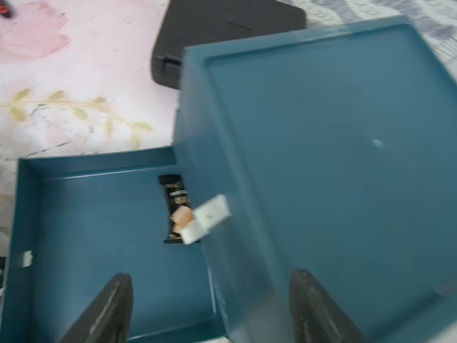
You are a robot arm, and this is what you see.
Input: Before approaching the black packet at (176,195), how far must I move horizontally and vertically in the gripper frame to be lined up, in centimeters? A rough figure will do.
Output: 4 cm to the left and 13 cm down
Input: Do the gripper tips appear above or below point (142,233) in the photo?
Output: below
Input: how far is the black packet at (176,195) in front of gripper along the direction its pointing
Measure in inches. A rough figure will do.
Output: 8 in
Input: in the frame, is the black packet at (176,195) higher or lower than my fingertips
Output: higher
